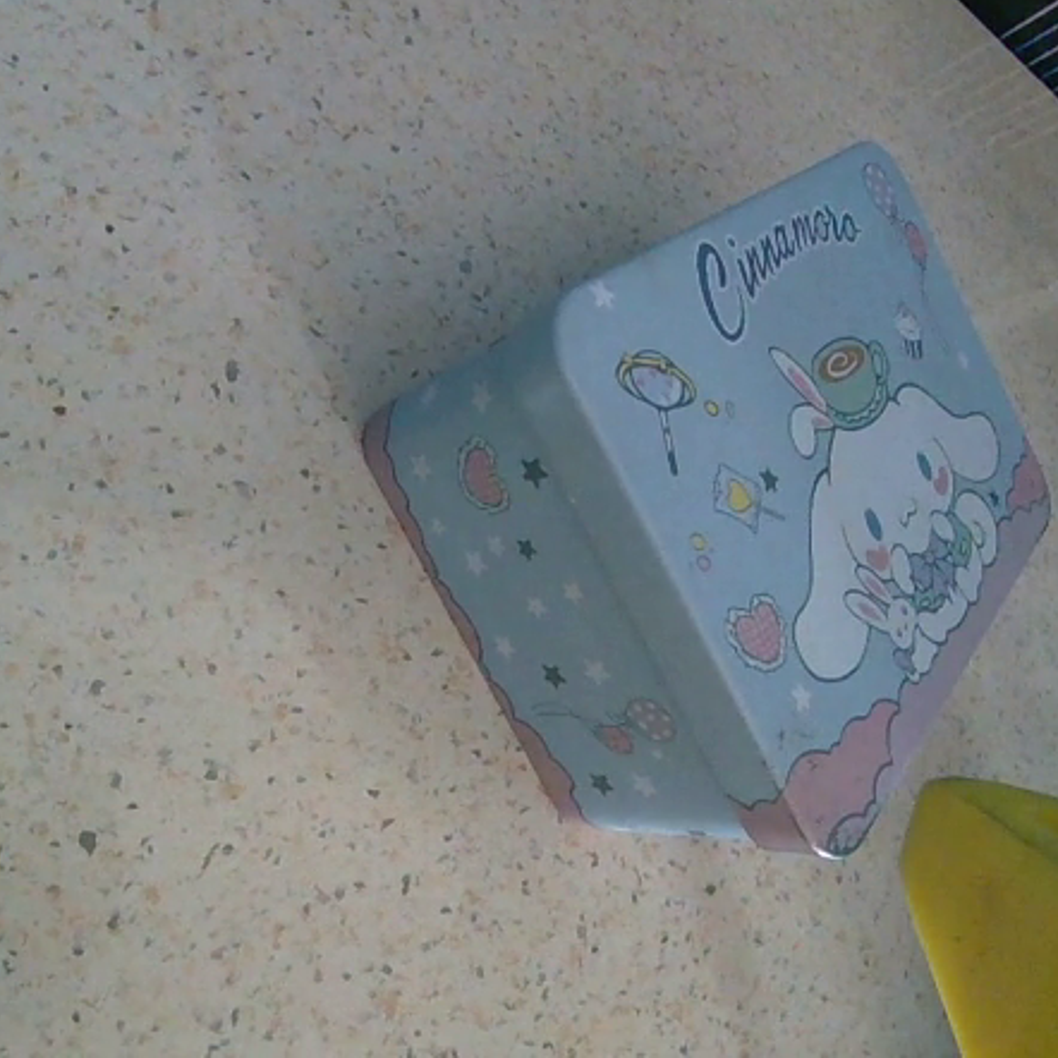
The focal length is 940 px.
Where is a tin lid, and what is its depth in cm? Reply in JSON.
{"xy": [805, 484], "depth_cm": 21.0}
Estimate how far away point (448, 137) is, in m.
0.281
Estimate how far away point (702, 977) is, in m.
0.256
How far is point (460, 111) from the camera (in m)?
0.287
